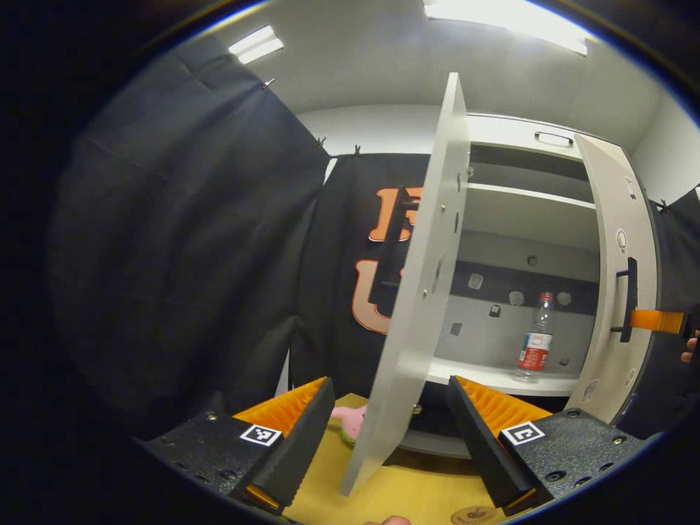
Measured from the camera, the spot at pixel column 208, row 340 is 56.9 centimetres away.
The spot at pixel column 208, row 340 lies at a distance from the spot at pixel column 286, row 367 of about 41.9 centimetres.
Along the optical axis, the spot at pixel column 396, row 99 is offset behind the spot at pixel column 343, row 239 by 61.8 centimetres.
Of the two, the spot at pixel column 402, row 187 and the spot at pixel column 523, row 169, the one nearest the camera is the spot at pixel column 523, row 169.
As the crow flies, the spot at pixel column 402, row 119 to the spot at pixel column 523, row 169 is 149.9 centimetres.
